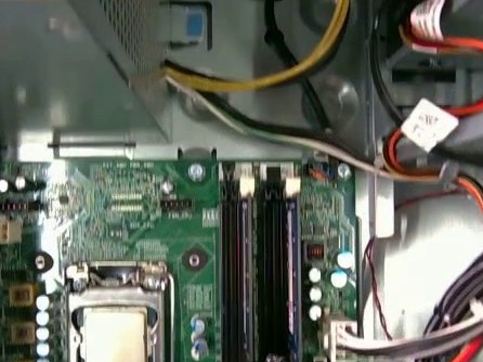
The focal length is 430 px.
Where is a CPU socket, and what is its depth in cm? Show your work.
Location: (117, 312)
Opposite edges: (69, 332), (164, 330)
Size in pixels = √((164 − 69)² + (332 − 330)²) = 95 px
Physical size ≈ 4.5 cm
Distance from the camera = focal length × physical size ÷ size in pixels = 430 × 4.5 ÷ 95 = 20.4 cm
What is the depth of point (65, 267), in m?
0.209
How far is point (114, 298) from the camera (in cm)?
20.5
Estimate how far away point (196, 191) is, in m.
0.212
